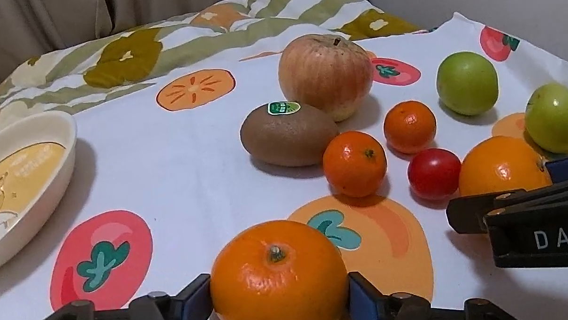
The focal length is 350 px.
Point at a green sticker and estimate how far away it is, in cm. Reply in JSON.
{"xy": [281, 108], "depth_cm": 21.7}
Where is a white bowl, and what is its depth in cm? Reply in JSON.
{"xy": [3, 192], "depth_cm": 25.1}
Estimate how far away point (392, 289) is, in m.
0.164
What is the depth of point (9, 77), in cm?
102.6
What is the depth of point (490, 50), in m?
0.328
